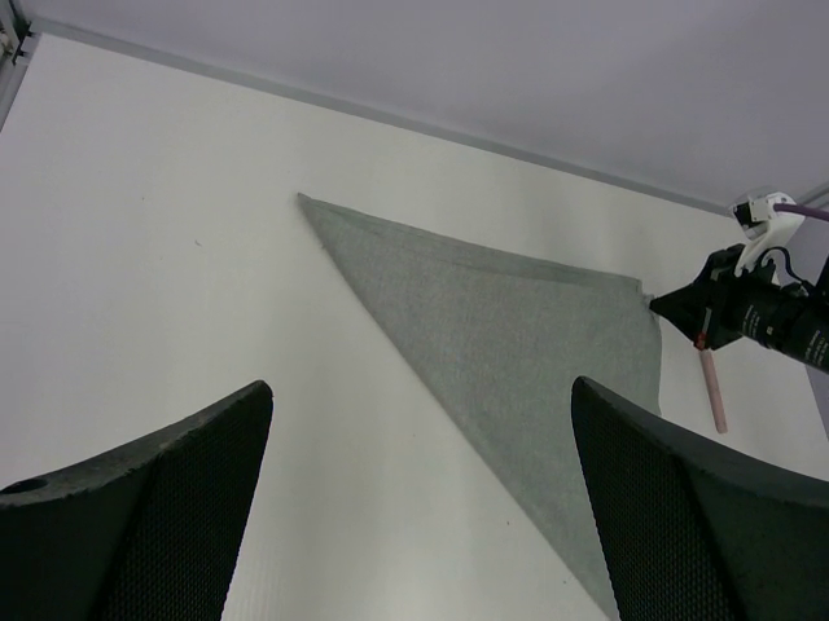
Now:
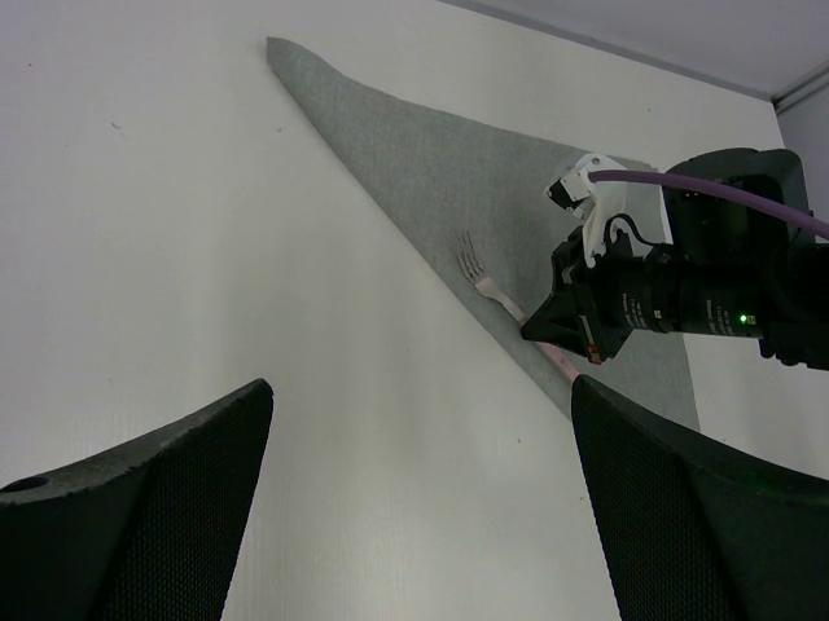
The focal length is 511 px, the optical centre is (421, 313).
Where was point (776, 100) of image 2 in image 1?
hidden
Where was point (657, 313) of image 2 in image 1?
moved
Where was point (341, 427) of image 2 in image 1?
[350, 497]
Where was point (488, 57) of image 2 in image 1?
[498, 187]
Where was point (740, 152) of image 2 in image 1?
moved
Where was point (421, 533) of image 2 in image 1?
[412, 599]
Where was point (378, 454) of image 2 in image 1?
[380, 524]
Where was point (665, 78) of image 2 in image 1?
[657, 204]
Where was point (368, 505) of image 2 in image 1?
[368, 568]
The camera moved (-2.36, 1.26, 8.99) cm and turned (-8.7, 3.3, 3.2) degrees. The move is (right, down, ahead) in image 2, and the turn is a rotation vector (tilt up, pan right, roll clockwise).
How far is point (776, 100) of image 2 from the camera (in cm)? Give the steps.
Match in image 1: hidden, so can't triangulate
Depth ≈ 85.5 cm
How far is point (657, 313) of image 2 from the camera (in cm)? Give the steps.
Match in image 1: it moved, so can't triangulate
Depth ≈ 36.4 cm
